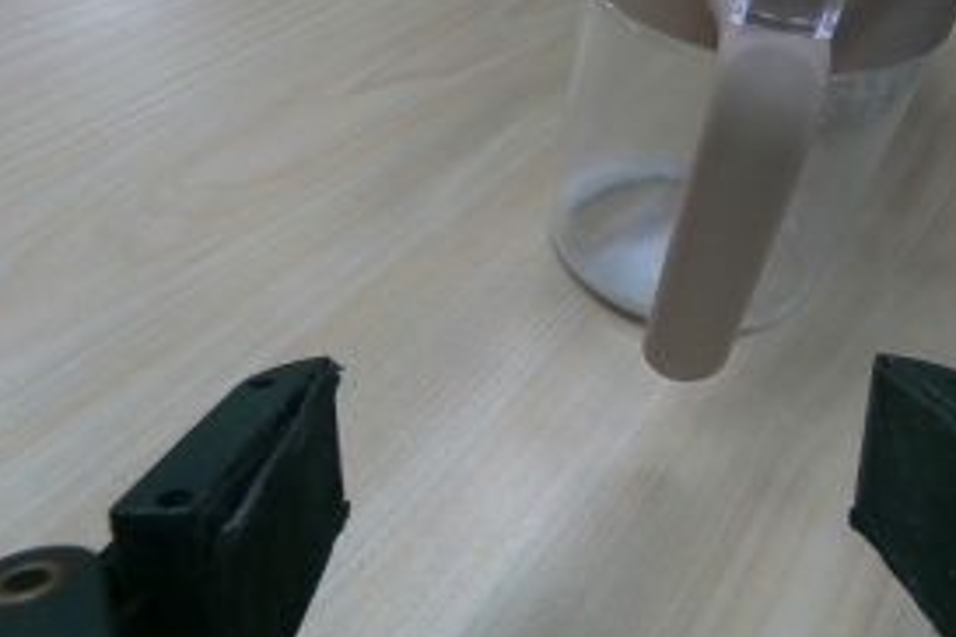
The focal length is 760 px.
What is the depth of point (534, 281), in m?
0.209
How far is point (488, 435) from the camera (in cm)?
17.4
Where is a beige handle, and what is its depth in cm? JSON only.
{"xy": [758, 134], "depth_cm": 12.1}
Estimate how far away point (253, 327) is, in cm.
18.9
